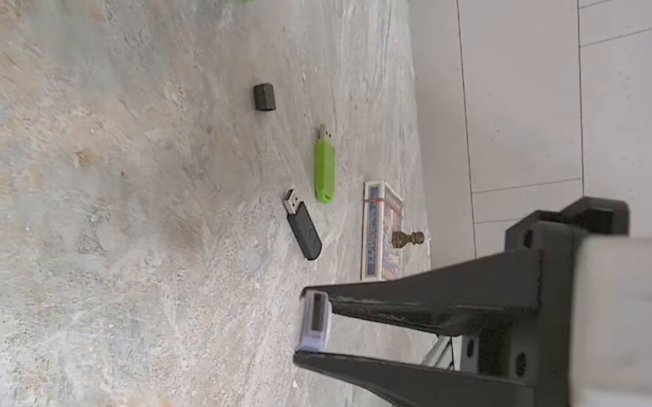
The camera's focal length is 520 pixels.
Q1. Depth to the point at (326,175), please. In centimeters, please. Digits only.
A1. 40.7

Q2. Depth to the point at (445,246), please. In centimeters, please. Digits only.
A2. 74.7

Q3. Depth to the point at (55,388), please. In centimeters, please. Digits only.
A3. 17.8

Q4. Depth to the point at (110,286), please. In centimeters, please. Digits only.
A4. 21.0

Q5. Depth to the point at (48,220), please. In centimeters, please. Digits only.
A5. 18.6

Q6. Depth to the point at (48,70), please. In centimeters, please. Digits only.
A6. 19.5

